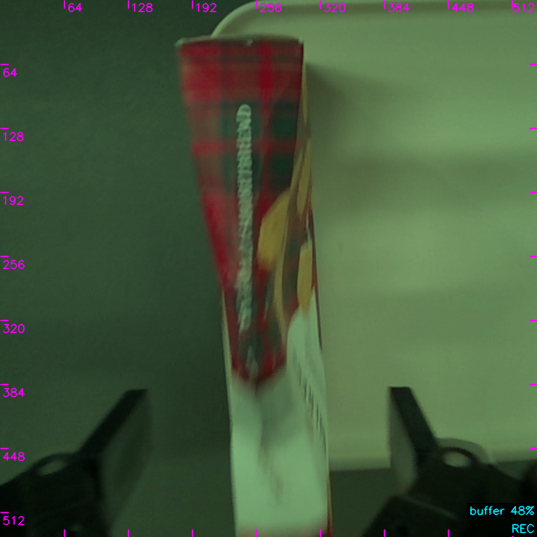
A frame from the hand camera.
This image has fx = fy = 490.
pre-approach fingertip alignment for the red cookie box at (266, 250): Right 0.0 cm, then up 4.9 cm
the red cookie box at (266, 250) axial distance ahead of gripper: 1.1 cm
